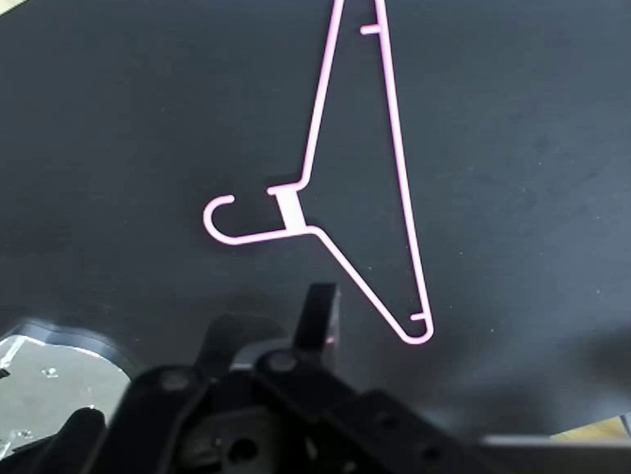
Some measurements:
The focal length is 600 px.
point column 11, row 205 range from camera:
61 cm
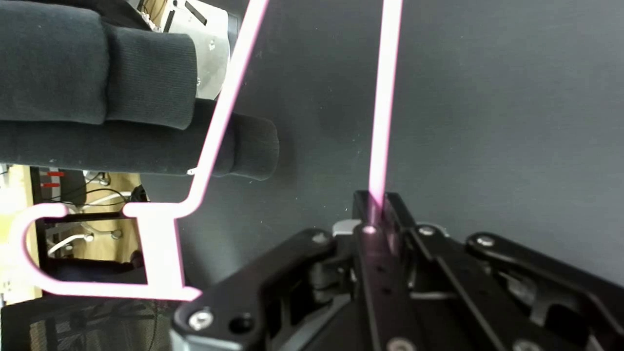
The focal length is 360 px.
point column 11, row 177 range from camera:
167 cm
